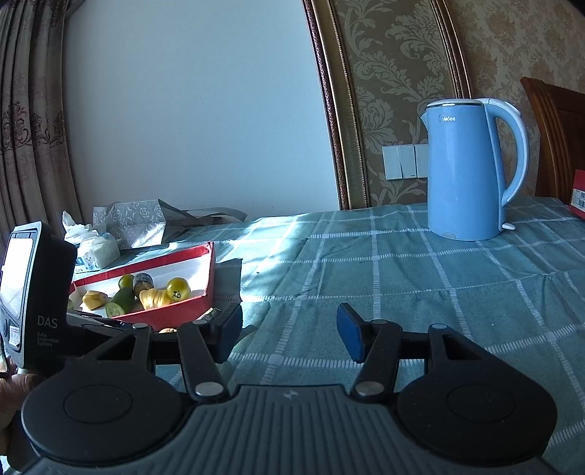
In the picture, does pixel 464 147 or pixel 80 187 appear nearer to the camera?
pixel 464 147

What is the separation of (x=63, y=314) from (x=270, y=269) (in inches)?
12.73

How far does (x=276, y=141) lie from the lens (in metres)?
0.790

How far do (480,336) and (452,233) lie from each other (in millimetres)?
246

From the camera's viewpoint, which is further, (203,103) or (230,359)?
(203,103)

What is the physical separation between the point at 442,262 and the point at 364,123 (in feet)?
1.495

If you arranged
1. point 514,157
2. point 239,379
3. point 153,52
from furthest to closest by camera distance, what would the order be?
point 153,52, point 514,157, point 239,379

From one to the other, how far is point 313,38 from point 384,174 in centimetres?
41.7

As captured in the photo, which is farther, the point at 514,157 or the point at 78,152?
the point at 78,152

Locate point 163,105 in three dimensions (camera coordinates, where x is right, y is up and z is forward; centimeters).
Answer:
(-46.0, 50.4, 83.0)

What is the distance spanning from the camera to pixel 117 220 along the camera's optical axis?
652mm

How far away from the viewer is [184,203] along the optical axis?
944 millimetres

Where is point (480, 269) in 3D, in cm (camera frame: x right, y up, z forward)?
(25.2, -3.4, 29.8)

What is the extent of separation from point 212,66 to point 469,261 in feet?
2.933

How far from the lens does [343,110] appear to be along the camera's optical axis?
0.635 meters

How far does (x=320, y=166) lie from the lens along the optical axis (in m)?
0.784

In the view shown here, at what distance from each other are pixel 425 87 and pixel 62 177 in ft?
5.049

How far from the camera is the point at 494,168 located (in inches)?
13.31

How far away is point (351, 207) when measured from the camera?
2.360ft

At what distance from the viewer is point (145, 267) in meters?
0.453

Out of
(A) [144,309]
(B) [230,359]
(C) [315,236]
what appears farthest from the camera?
(C) [315,236]

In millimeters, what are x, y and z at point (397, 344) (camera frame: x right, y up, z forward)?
(34, -31, 77)

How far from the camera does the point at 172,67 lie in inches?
30.19
